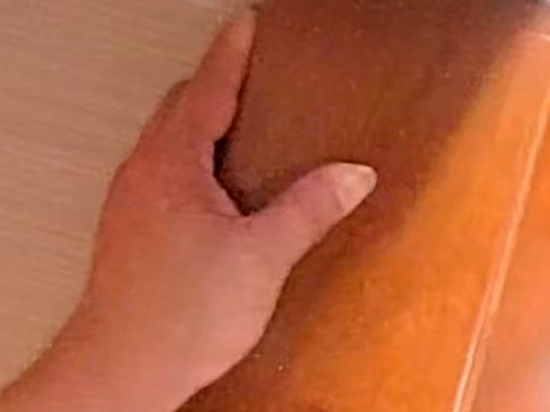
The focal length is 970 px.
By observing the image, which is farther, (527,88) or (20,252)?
(20,252)

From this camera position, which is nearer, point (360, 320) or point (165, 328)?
point (165, 328)

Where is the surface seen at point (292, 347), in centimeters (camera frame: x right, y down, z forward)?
(0.8, 5.9, 41.0)

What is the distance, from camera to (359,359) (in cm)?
40.9

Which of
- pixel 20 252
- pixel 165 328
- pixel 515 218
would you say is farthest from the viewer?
pixel 20 252

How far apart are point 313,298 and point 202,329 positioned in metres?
0.061

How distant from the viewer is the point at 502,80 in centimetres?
39.5

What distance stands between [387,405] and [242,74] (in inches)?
5.95

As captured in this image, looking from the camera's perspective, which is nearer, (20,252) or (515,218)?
(515,218)

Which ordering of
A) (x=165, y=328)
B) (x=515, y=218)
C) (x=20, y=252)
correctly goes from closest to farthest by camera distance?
(x=165, y=328), (x=515, y=218), (x=20, y=252)

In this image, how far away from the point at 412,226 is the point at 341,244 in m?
0.031

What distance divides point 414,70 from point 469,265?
0.278 ft

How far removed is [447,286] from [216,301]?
0.100m

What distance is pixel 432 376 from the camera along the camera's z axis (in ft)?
1.332

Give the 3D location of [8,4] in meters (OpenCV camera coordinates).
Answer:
(-0.123, -0.094, 0.462)

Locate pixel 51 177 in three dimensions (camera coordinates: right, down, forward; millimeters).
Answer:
(-109, -14, 487)

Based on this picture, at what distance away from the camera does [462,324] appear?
15.88 inches

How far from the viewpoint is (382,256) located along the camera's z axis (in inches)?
16.04

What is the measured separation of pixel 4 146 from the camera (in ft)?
1.571

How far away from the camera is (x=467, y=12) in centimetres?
39.9

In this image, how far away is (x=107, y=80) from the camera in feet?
1.557

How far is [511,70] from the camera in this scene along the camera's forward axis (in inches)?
15.54
